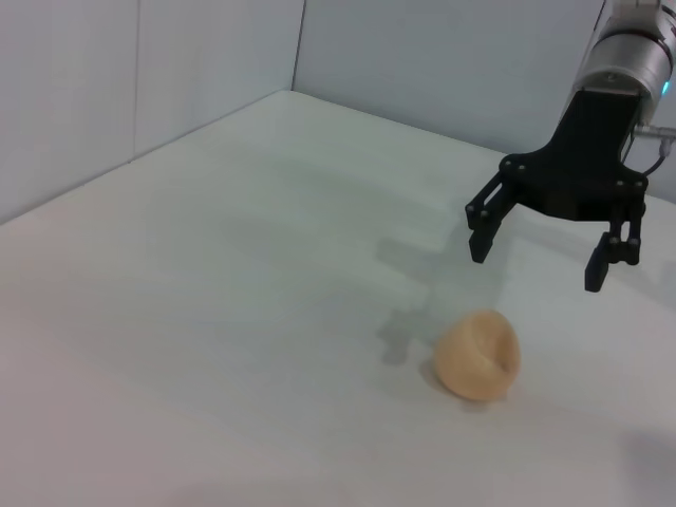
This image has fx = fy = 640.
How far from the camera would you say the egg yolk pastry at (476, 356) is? 16.9 inches
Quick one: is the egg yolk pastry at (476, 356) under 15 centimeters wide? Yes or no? yes
